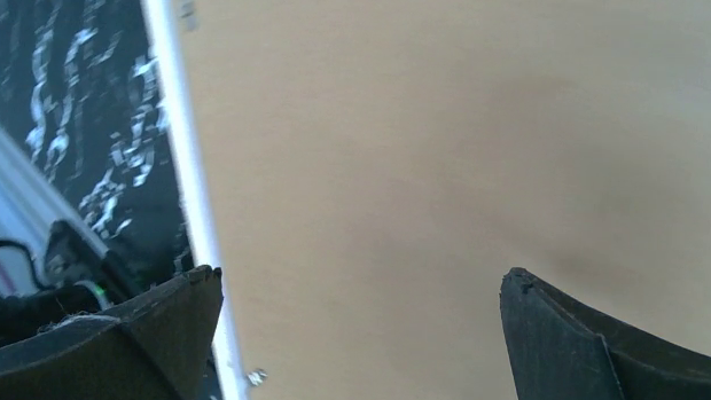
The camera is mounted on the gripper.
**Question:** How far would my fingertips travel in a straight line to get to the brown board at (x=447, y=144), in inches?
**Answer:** 4.5in

